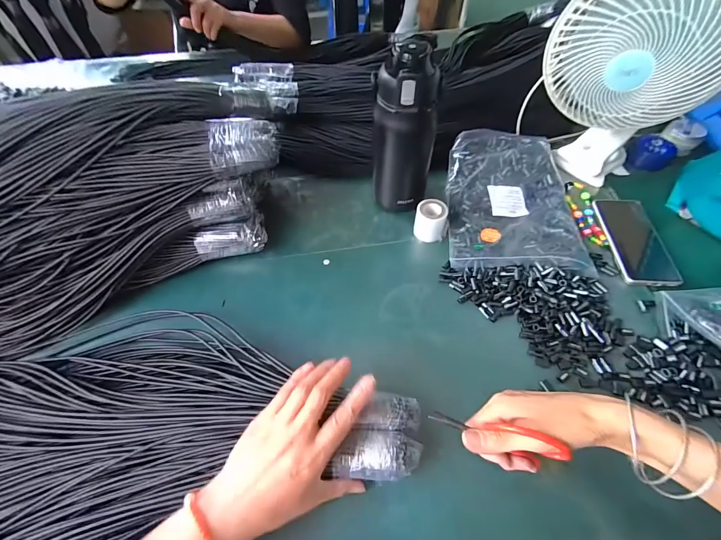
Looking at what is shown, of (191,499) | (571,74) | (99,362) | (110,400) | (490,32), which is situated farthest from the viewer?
(490,32)

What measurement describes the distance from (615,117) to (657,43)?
95 millimetres

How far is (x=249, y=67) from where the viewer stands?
2.186 ft

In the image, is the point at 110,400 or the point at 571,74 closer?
the point at 110,400

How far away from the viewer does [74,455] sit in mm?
338

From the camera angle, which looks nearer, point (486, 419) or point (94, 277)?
point (486, 419)

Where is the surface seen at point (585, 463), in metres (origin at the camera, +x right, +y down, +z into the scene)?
(0.239, 0.206, 0.344)

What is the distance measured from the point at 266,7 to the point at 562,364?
3.593 feet

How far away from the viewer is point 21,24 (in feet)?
3.417

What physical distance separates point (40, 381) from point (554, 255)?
687 mm

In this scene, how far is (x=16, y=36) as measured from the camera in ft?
3.444

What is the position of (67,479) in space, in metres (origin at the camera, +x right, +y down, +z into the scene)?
(-0.294, 0.210, 0.325)

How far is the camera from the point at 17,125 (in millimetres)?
383

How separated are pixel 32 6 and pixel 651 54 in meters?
1.646

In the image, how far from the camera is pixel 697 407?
0.368m

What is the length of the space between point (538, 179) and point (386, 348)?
41.0 cm

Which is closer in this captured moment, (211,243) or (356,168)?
(211,243)

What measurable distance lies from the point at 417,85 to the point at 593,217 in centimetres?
37.6

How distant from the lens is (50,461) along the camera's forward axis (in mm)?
338

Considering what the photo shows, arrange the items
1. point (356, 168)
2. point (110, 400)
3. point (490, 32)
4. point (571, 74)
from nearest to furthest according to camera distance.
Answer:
point (110, 400)
point (571, 74)
point (356, 168)
point (490, 32)

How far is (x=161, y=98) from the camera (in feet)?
1.398

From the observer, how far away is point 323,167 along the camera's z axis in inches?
24.03

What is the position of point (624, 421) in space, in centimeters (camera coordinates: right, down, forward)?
(21.0, 12.0, 25.8)
